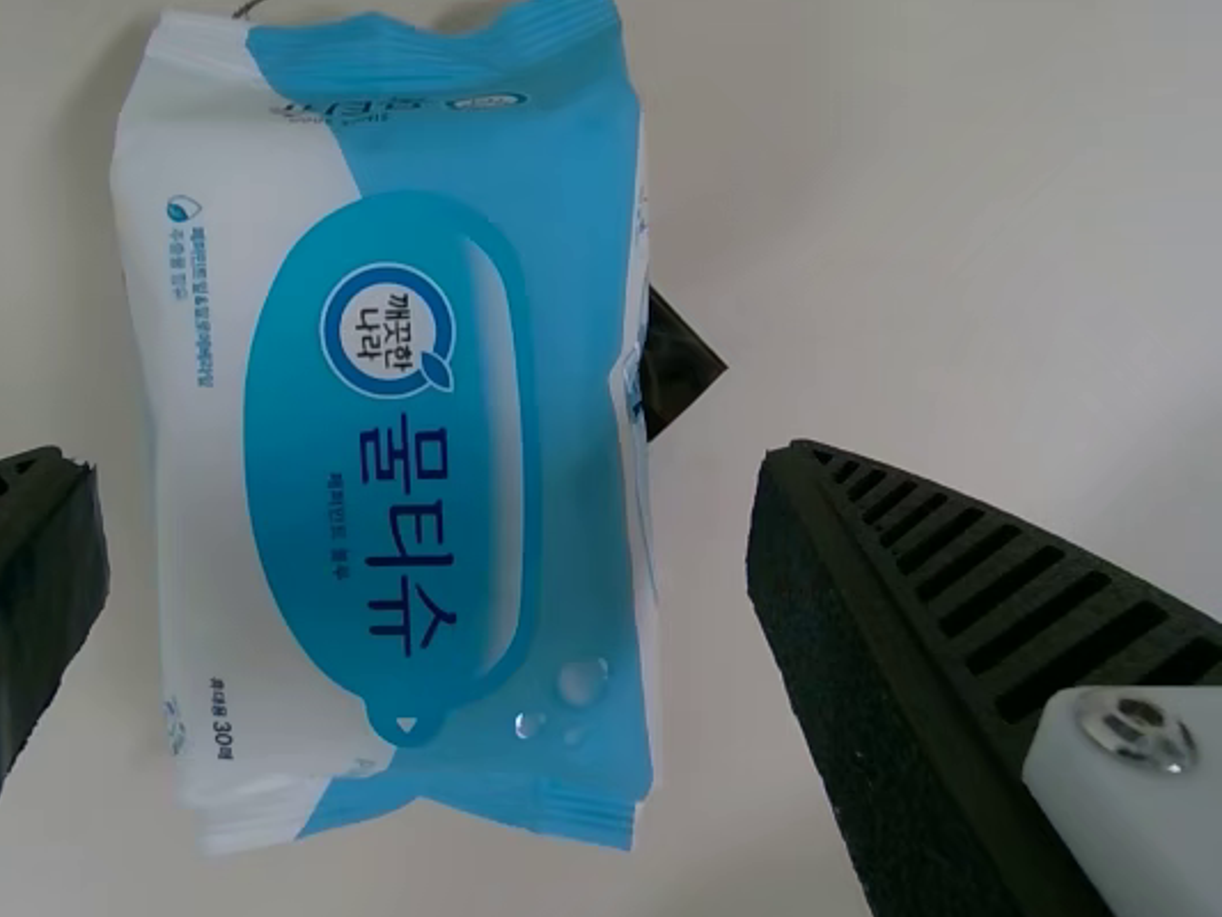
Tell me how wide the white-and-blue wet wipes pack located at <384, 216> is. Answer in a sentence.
The real-world width of the white-and-blue wet wipes pack located at <384, 216> is close to 0.074 meters.
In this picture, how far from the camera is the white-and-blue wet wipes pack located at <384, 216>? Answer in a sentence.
The estimated depth of the white-and-blue wet wipes pack located at <384, 216> from the camera is 0.126 meters.
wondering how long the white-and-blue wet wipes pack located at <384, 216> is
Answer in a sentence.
The longest side of the white-and-blue wet wipes pack located at <384, 216> is approximately 0.130 meters.
